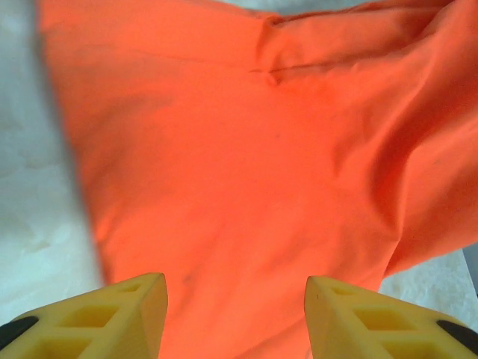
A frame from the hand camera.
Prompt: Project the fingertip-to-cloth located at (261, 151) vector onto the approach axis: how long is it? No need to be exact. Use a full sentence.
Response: Looking down the gripper's axis, the fingertips are behind the cloth located at (261, 151) by 18cm.

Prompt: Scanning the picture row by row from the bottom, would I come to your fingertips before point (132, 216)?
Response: Yes.

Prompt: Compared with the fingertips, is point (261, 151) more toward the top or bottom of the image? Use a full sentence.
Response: Point (261, 151) is closer to the top edge than the fingertips.

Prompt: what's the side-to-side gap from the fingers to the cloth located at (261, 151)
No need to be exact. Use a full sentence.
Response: Seen from the wrist camera, the cloth located at (261, 151) is offset from the fingertips by 2cm to the right.

